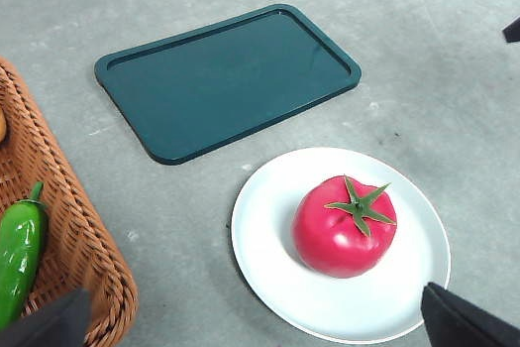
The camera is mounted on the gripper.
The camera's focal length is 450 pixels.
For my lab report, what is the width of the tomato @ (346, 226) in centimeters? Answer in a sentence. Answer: I'd put it at 7.4 centimeters.
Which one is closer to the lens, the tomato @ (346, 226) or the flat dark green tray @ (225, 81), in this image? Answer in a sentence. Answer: The tomato is closer to the camera.
